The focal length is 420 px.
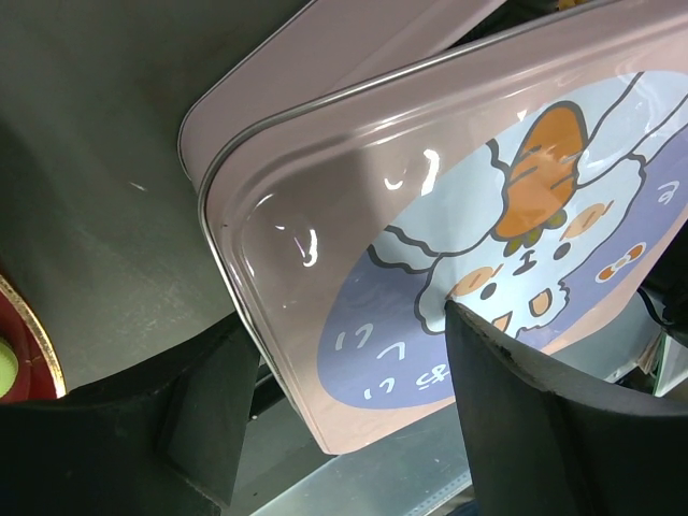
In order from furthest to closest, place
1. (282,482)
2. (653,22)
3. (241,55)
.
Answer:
(282,482)
(241,55)
(653,22)

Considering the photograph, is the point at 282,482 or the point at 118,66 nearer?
the point at 118,66

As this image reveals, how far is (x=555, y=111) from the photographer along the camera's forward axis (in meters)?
0.099

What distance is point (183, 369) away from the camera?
0.288 feet

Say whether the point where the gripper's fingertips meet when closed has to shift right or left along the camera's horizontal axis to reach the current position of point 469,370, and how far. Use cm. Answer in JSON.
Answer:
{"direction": "right", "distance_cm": 3.3}

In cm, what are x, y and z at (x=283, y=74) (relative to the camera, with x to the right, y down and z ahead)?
(-1.7, -4.8, 10.8)

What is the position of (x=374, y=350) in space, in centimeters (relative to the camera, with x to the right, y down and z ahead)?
(0.8, 3.0, 13.8)

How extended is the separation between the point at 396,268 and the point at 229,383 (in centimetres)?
5.4

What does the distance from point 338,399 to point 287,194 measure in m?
0.091

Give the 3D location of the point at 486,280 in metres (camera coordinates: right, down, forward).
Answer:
(0.046, 0.007, 0.142)

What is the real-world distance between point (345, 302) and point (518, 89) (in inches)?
2.59

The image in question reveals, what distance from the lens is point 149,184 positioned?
0.135 metres

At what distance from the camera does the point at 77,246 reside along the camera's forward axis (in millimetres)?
138

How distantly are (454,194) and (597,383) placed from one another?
52 mm

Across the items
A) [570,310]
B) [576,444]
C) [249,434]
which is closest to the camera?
[576,444]

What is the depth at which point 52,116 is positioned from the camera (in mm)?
111

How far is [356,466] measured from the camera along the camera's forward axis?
38.1 cm

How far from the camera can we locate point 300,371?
12.6 cm

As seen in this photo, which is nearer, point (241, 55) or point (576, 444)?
point (576, 444)

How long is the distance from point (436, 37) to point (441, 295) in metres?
0.075

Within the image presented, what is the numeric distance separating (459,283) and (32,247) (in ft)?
0.446

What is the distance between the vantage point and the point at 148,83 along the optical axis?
0.117 metres

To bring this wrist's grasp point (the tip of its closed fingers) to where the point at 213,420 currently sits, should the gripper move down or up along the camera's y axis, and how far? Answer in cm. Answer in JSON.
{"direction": "down", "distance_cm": 2.0}

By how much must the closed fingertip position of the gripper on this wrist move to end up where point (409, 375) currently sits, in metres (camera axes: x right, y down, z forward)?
(0.022, 0.026, 0.014)

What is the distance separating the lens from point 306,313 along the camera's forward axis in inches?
4.29

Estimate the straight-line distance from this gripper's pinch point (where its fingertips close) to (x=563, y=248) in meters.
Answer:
0.081

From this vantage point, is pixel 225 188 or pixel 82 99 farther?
pixel 82 99
